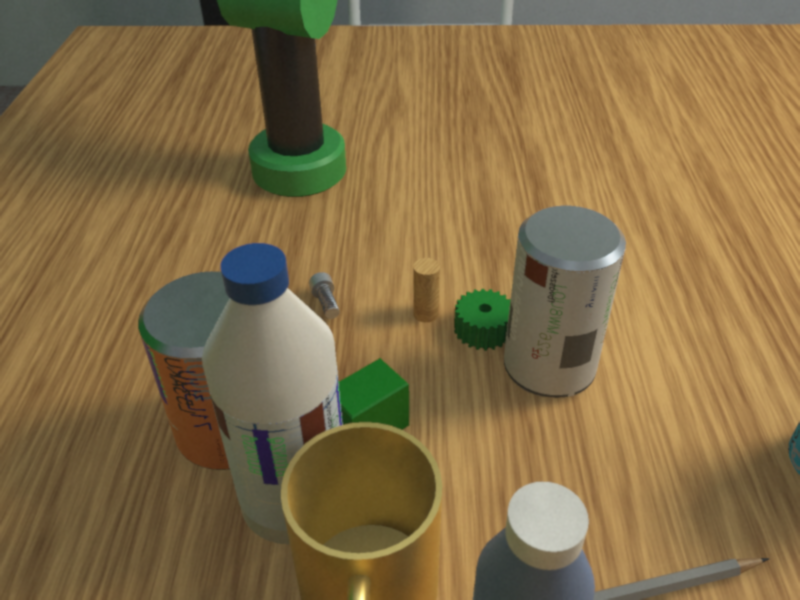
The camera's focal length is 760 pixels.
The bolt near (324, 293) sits fifty-nine centimetres from the camera.
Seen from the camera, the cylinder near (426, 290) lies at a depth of fifty-seven centimetres.
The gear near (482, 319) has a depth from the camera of fifty-six centimetres.
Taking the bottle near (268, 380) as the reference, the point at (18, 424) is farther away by sixteen centimetres.
